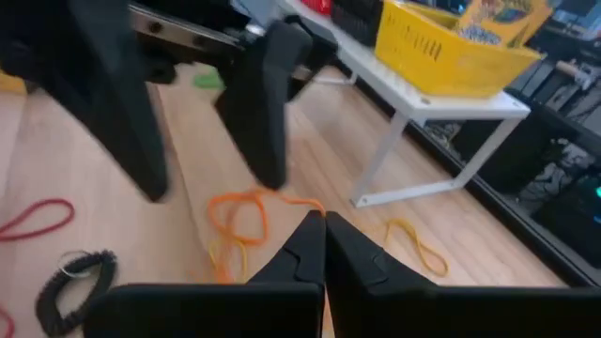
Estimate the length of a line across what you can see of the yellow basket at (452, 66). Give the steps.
Real size ~ 14.6 cm
Opposite edges: (379, 27), (506, 84)
Size in the image = sqrt((506 - 379)**2 + (84 - 27)**2) = 139 px
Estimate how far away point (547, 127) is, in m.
1.95
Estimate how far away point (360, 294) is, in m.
0.06
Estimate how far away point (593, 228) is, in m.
1.92
